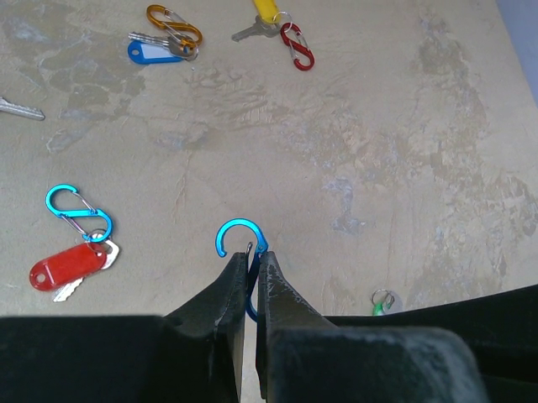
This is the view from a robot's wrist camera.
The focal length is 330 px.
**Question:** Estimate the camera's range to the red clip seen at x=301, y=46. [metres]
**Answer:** Along the camera's viewing axis, the red clip seen at x=301, y=46 is 0.325 metres out.

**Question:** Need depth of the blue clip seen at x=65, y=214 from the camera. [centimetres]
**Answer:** The blue clip seen at x=65, y=214 sits 23.1 centimetres from the camera.

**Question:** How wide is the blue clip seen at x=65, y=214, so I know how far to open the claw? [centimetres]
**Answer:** The real width of the blue clip seen at x=65, y=214 is roughly 2.0 centimetres.

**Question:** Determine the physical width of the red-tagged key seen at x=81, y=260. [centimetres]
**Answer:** The true width of the red-tagged key seen at x=81, y=260 is 2.1 centimetres.

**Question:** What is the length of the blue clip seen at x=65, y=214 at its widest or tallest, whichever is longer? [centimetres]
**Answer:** Measured along its longest side, the blue clip seen at x=65, y=214 is about 5.3 centimetres.

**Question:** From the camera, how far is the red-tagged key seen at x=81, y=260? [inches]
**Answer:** The range from the camera to the red-tagged key seen at x=81, y=260 is 9.0 inches.

